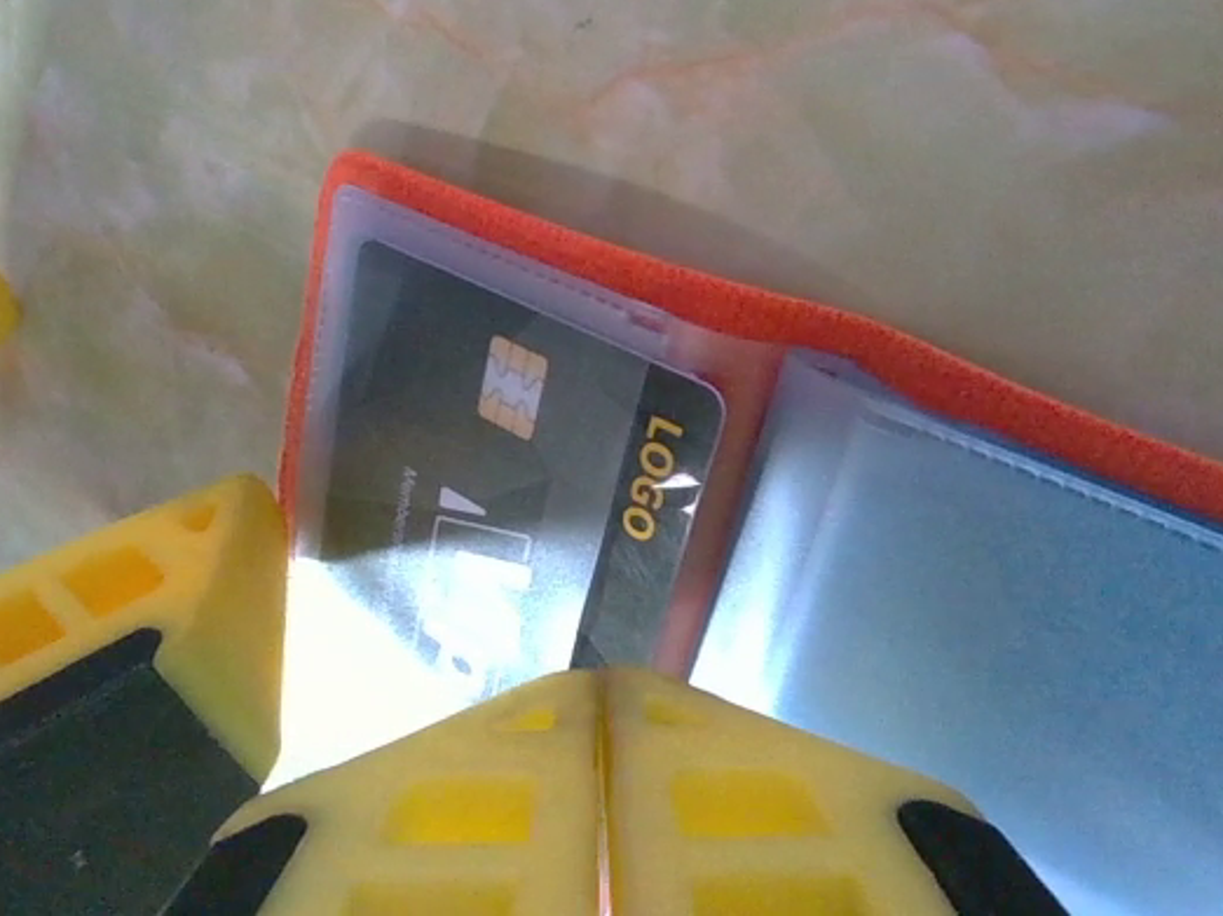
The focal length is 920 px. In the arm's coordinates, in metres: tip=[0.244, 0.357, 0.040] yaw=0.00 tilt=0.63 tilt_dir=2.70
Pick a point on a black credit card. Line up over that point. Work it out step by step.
Black credit card: pixel (521, 460)
Going straight down, the gripper lands at: (699, 625)
Gap right in the image ≈ -0.025 m
Gap up in the image ≈ 0.018 m
Image right, in the arm's axes = (cos(yaw), sin(yaw)) = (cos(0.00), sin(0.00)) = (1.000, 0.000)
Image up, in the arm's axes = (-sin(yaw), cos(yaw)) = (0.000, 1.000)
Move = gap right × image right + gap up × image up = -0.025 × (1.000, 0.000) + 0.018 × (0.000, 1.000) = (-0.025, 0.018) m
Target = tip + move = (0.244, 0.357) + (-0.025, 0.018) = (0.219, 0.375) m
Length of the move = √((-0.025)² + 0.018²) = 0.031 m
Lined up to begin with (within 0.02 m)? 0.031 ≥ 0.02, so no
